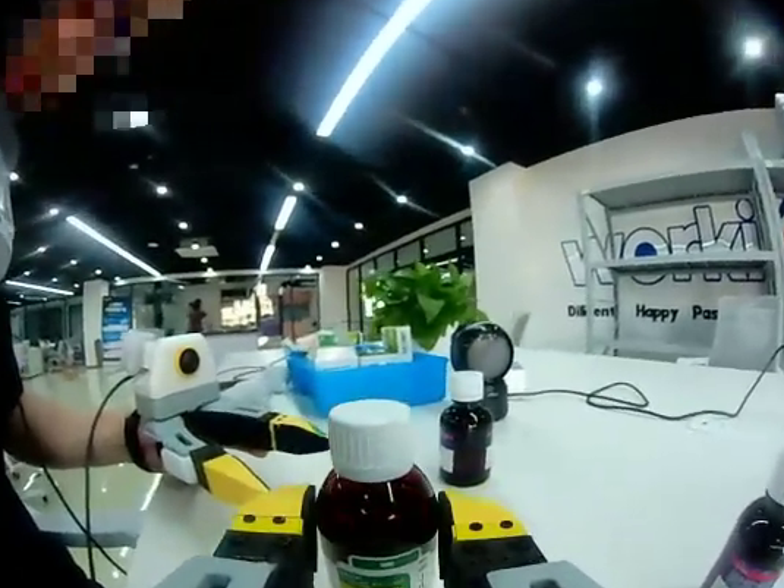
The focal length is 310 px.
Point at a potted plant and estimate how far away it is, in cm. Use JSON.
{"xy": [425, 296], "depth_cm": 77.1}
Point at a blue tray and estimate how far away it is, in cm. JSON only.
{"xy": [415, 383], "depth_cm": 51.2}
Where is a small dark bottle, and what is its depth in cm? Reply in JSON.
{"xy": [377, 505], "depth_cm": 8.9}
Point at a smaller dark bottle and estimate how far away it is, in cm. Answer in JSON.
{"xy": [465, 420], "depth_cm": 24.8}
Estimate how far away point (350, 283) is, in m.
6.60
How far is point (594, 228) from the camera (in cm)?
206.6
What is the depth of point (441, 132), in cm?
258.1
